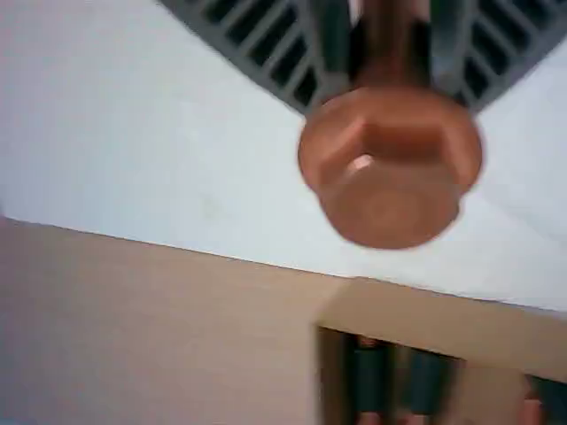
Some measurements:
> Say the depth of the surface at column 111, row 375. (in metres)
The estimated depth of the surface at column 111, row 375 from the camera is 0.282 m.
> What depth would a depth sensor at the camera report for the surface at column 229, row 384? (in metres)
In this image, the depth of the surface at column 229, row 384 is roughly 0.303 m.
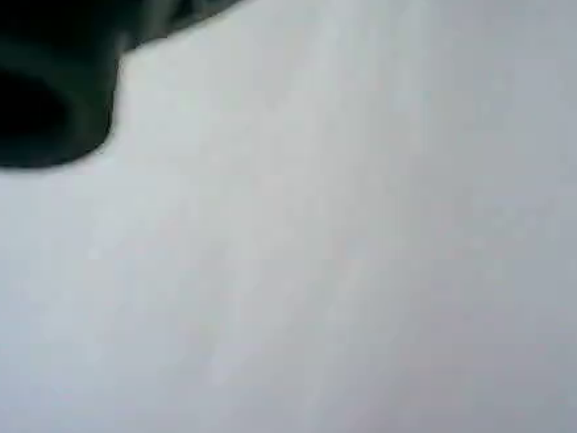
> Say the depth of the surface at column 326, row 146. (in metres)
The estimated depth of the surface at column 326, row 146 from the camera is 0.251 m.
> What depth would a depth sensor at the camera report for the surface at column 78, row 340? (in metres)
In this image, the depth of the surface at column 78, row 340 is roughly 0.262 m.
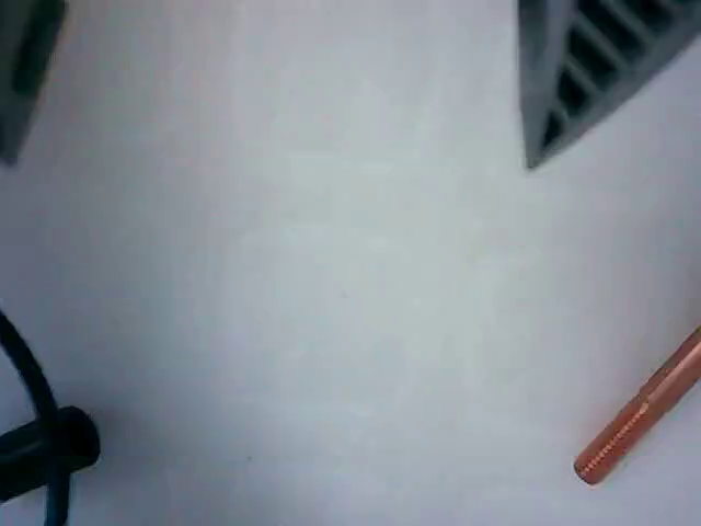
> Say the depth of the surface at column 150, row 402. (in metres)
The estimated depth of the surface at column 150, row 402 from the camera is 0.252 m.
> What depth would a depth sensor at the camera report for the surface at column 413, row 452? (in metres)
In this image, the depth of the surface at column 413, row 452 is roughly 0.246 m.
